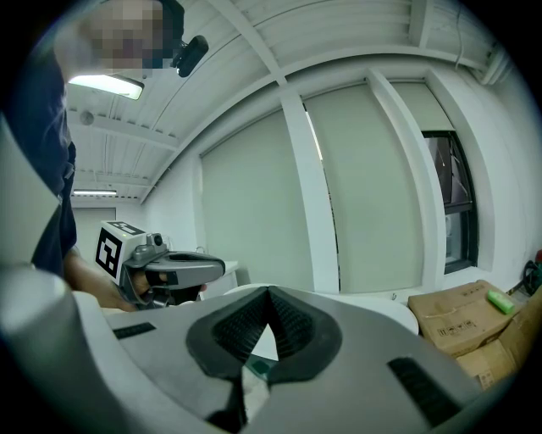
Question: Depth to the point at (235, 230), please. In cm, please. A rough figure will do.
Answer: 146 cm.

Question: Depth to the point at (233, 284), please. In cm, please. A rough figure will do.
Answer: 127 cm.

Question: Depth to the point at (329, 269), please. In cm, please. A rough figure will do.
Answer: 90 cm.

